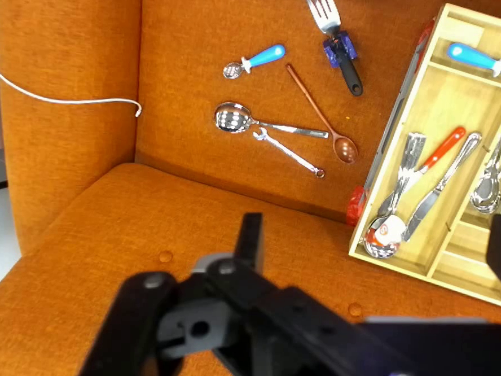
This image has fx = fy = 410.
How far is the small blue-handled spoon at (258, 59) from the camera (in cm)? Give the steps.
Actual span ≈ 13.1 cm
Edges: (223, 73), (284, 50)
Span in pixels = sqrt((284 - 223)^2 + (73 - 50)^2) = 65 px
Depth = focal length * actual span / span in pixels = 410 * 13.1 / 65 = 82.6 cm
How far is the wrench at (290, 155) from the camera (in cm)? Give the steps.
Actual span ≈ 15.8 cm
Edges: (260, 133), (321, 177)
Span in pixels = sqrt((321 - 260)^2 + (177 - 133)^2) = 75 px
Depth = focal length * actual span / span in pixels = 410 * 15.8 / 75 = 86.4 cm
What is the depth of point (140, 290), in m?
0.103
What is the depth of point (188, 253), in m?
0.765
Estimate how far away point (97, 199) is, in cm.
83.5
